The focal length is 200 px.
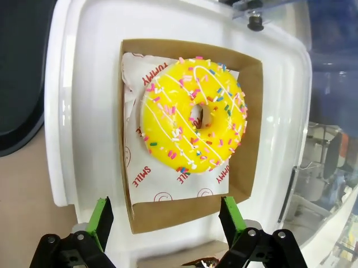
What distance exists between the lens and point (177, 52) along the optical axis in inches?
5.85

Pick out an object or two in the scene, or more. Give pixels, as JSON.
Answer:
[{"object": "yellow donut", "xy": [193, 120]}]

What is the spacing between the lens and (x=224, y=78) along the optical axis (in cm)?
15.4

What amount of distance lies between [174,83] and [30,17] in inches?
5.26

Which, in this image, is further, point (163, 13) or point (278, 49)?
point (278, 49)

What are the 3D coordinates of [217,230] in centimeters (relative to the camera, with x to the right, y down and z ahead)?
(4.9, 12.1, 24.1)

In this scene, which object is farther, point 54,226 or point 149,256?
point 149,256

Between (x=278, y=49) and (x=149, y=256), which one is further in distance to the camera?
(x=278, y=49)

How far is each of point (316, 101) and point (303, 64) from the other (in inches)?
3.11

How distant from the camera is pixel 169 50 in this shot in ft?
0.48

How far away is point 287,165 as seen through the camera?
270mm

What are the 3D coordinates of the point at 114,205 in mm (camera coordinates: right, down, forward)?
(-59, 61, 170)

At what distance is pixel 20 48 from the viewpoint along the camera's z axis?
11.2cm

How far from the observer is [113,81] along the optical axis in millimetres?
148

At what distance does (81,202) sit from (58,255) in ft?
0.29

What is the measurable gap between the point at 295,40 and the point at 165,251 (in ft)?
1.02

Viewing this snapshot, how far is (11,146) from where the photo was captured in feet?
0.38

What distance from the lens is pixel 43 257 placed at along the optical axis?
6.4cm
